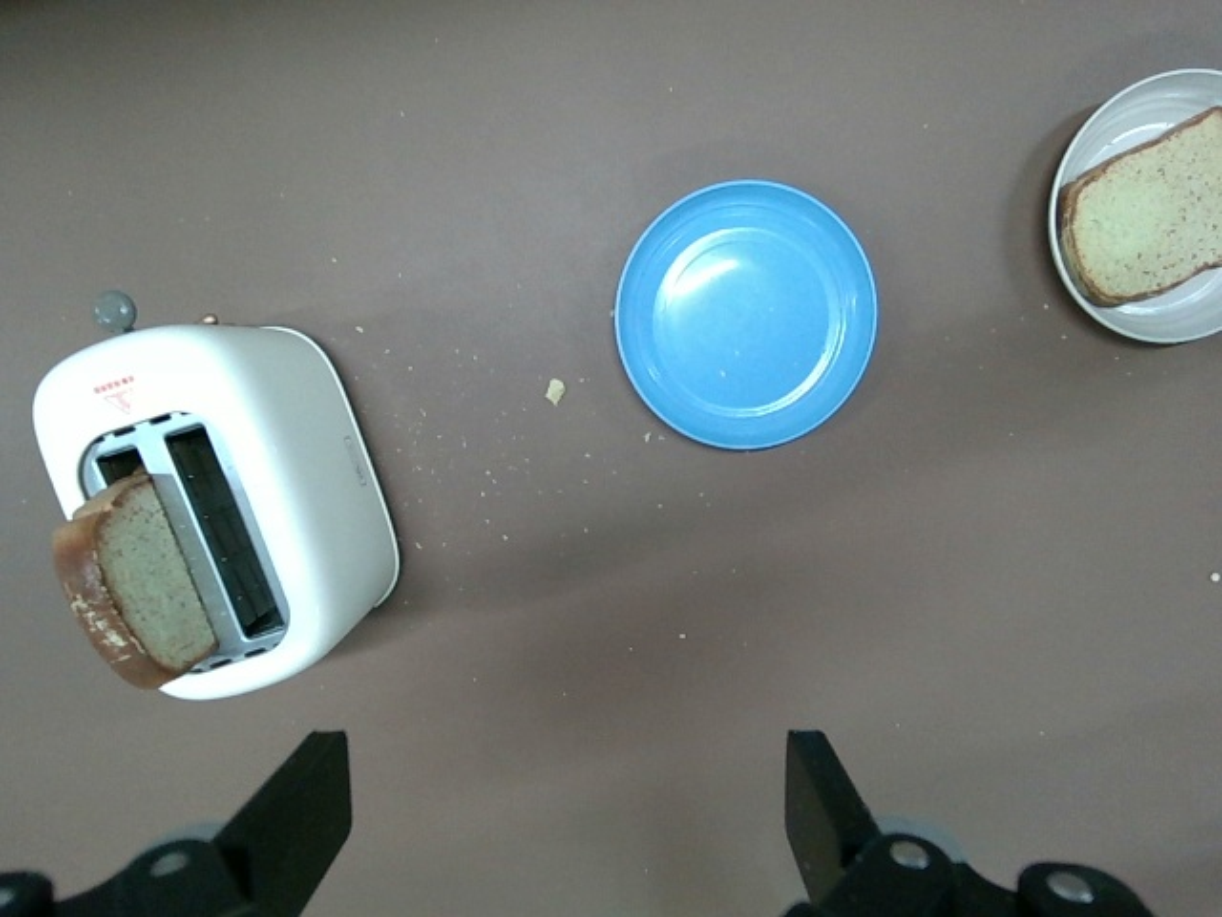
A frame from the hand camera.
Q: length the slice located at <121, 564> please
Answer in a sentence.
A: The maximum extent of the slice located at <121, 564> is roughly 10.3 centimetres.
